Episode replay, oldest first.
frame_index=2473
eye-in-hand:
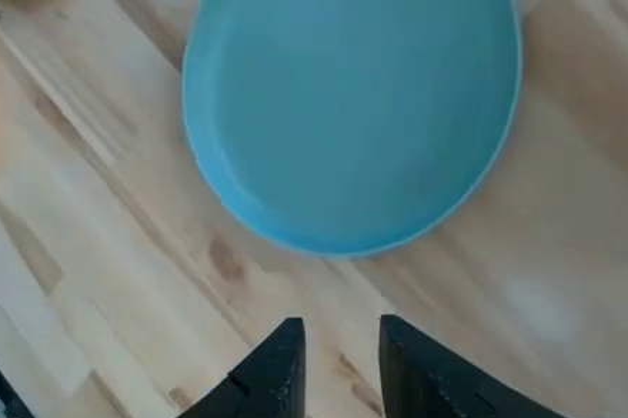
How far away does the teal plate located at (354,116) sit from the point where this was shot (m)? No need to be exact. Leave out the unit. 0.26
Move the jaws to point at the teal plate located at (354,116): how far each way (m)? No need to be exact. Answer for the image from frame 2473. right: 0.02; up: 0.04
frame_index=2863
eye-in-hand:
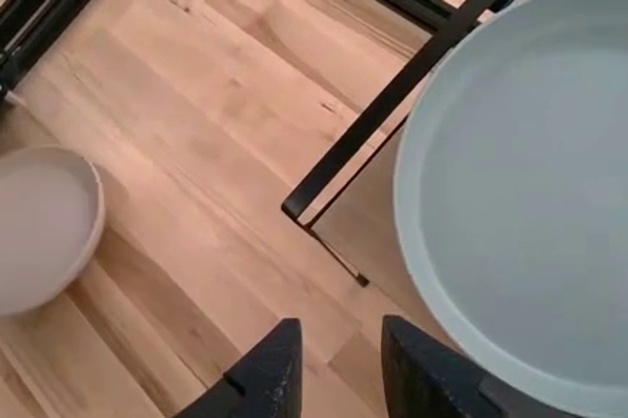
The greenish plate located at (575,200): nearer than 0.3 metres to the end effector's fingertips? Yep.
